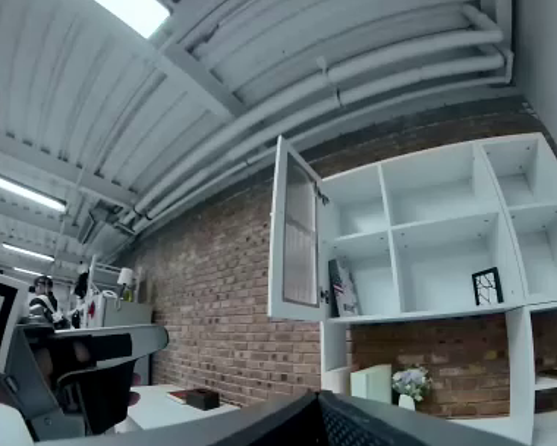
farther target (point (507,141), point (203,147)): point (203,147)
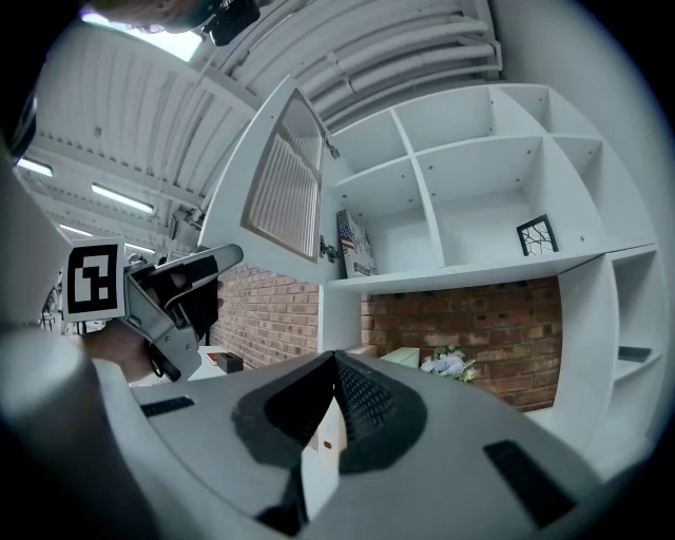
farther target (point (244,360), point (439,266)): point (244,360)
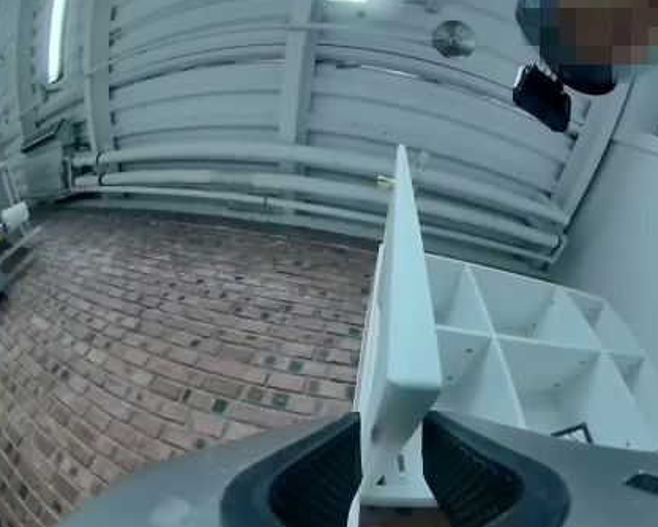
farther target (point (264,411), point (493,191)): point (493,191)
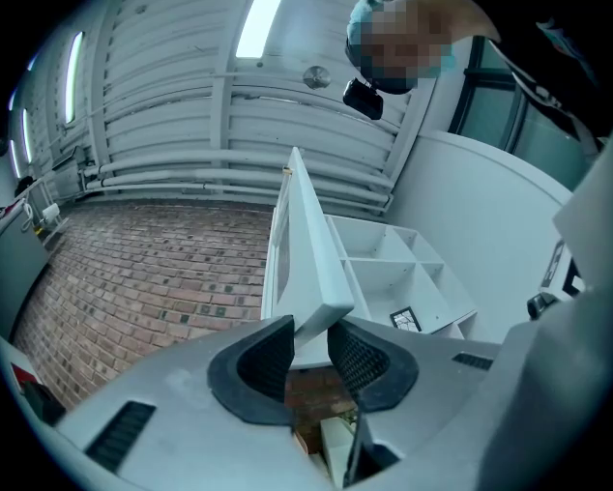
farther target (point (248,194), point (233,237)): point (248,194)
